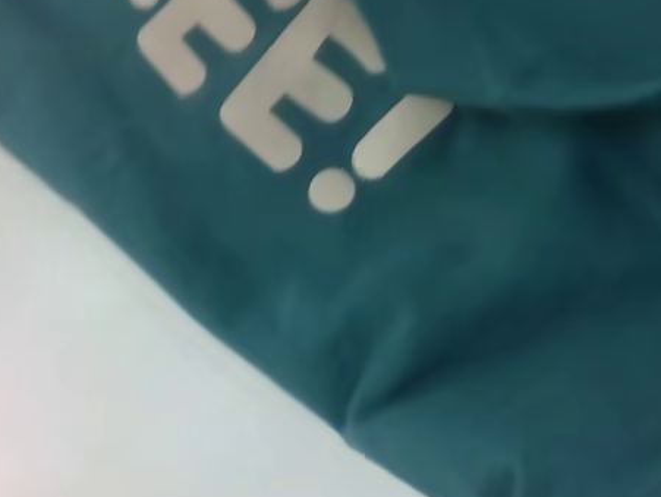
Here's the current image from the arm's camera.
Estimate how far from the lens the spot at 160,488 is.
approximately 0.279 metres

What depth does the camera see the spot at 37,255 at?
approximately 0.304 metres

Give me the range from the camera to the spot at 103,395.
approximately 0.290 metres

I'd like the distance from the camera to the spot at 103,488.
approximately 0.285 metres

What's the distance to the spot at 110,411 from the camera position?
approximately 0.288 metres

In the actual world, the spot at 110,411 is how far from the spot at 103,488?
approximately 0.024 metres

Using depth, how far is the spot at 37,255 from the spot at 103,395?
approximately 0.053 metres

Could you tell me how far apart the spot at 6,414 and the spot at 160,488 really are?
approximately 0.061 metres

